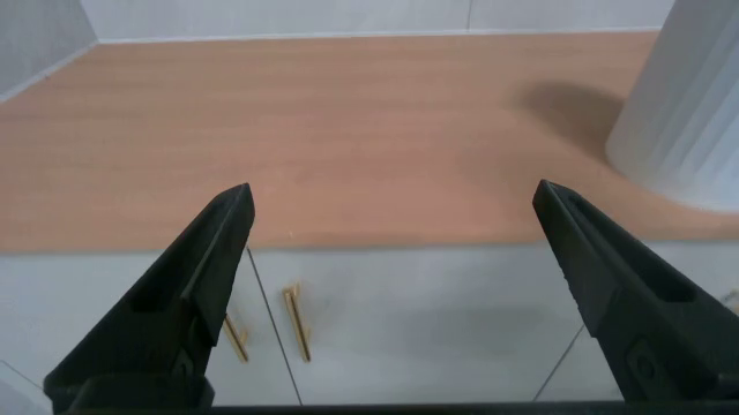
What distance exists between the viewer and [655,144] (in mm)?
363

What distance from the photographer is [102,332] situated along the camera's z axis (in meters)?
0.070

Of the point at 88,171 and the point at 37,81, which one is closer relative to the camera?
the point at 88,171

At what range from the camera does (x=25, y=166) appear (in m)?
0.435

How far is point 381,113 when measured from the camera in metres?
0.528

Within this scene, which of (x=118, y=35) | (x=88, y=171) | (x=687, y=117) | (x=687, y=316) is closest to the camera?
(x=687, y=316)

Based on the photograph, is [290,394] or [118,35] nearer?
[290,394]

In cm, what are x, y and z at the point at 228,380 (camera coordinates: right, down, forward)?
(-22.8, 27.5, 58.5)

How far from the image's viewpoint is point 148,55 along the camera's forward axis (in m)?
0.720

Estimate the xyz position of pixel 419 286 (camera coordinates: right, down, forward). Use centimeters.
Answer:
(5.3, 8.4, 40.5)

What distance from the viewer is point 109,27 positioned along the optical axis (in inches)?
30.40

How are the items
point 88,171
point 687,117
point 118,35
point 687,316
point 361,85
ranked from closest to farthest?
point 687,316 < point 687,117 < point 88,171 < point 361,85 < point 118,35

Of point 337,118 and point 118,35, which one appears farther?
point 118,35

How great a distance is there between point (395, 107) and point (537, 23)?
0.482m

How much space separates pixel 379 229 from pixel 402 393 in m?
0.418

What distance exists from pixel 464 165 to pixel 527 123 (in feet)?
0.480

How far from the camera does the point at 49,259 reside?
35.0cm

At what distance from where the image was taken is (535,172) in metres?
0.418

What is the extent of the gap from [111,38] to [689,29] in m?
0.982

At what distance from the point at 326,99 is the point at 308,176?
20.0 centimetres

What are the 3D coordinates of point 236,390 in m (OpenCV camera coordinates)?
(-0.228, 0.306, 0.619)

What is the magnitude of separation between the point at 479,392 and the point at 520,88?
537mm

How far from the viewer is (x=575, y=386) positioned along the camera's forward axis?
676 millimetres
